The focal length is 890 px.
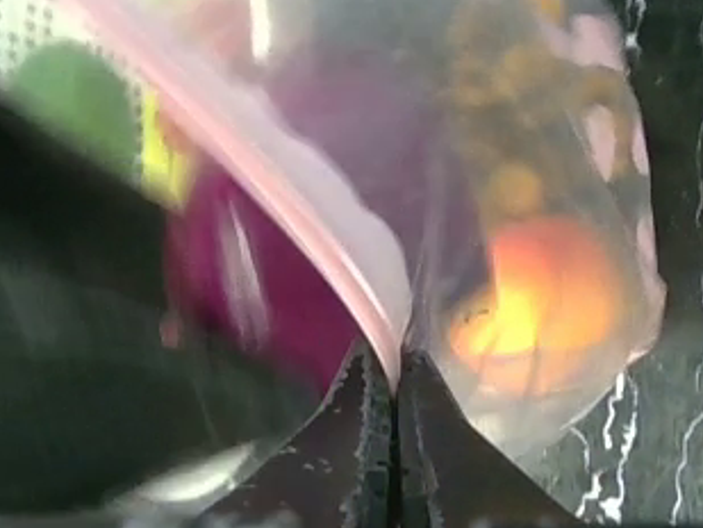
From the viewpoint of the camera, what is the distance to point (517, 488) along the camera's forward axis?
8.7cm

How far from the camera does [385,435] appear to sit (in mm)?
104

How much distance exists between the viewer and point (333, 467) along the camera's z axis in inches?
3.64

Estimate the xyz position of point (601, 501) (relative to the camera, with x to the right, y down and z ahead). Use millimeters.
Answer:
(121, 114, 424)

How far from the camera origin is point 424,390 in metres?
0.120

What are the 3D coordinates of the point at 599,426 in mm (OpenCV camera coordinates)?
(120, 78, 425)

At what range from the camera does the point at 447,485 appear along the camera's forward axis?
88mm

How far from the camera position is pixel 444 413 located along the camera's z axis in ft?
0.362

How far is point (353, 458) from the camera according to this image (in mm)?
95

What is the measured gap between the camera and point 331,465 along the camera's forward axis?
0.093m

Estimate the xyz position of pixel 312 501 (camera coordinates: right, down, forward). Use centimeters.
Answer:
(-0.4, 2.2, 8.4)

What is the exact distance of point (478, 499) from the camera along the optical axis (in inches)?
3.29
